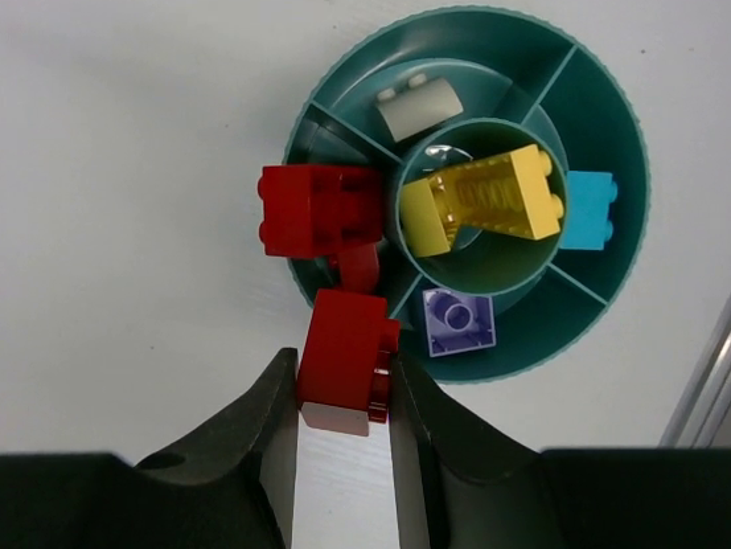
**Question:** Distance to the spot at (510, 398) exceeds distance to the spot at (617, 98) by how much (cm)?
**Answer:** The extra depth of the spot at (510, 398) over the spot at (617, 98) is 11.9 centimeters.

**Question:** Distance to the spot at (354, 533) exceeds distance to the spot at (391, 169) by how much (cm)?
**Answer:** The extra depth of the spot at (354, 533) over the spot at (391, 169) is 12.4 centimeters.

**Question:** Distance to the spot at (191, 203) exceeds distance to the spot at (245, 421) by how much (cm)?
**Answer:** The extra depth of the spot at (191, 203) over the spot at (245, 421) is 20.1 centimeters.

